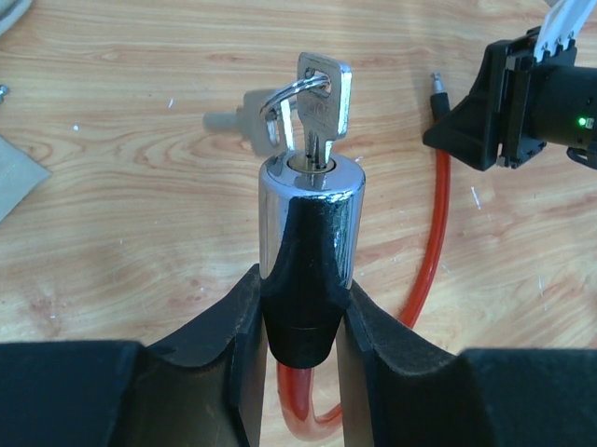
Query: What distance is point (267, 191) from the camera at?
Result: 0.096 m.
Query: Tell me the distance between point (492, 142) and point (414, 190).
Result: 0.086 m.
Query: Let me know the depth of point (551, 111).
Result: 0.288 m.
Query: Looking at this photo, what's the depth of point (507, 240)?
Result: 0.451 m.
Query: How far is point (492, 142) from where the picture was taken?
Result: 0.328 m.
